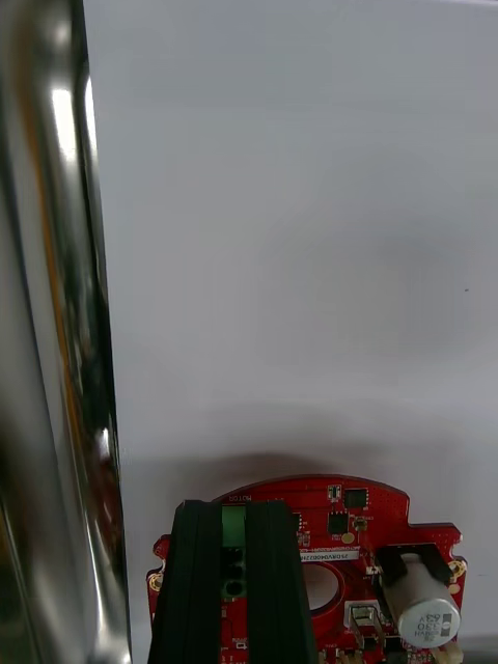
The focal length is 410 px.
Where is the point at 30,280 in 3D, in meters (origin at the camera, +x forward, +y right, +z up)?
(0.095, -0.049, 0.010)

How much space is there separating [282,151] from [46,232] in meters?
0.058

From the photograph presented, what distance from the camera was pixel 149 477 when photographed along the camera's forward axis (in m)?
0.123

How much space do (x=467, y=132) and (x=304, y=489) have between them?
0.104 meters

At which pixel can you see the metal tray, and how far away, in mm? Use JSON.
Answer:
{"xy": [51, 311], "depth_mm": 100}

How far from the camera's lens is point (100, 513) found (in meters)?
0.124

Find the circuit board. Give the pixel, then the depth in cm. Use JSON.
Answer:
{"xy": [341, 519], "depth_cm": 12.1}

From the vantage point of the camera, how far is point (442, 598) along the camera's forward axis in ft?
0.345

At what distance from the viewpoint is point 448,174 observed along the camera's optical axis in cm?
9.9

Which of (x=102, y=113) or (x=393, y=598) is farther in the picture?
(x=393, y=598)

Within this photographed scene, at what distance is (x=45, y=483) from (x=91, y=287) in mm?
57

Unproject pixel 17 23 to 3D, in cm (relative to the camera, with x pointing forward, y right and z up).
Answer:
(7.7, -4.2, 5.7)

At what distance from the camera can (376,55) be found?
89 millimetres

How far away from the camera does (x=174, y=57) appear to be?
3.39 inches

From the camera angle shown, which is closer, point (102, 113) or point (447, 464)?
point (102, 113)

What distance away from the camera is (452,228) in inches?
4.09

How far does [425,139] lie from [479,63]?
1.9 cm

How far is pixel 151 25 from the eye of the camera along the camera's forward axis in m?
0.083

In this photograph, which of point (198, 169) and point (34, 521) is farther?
point (34, 521)
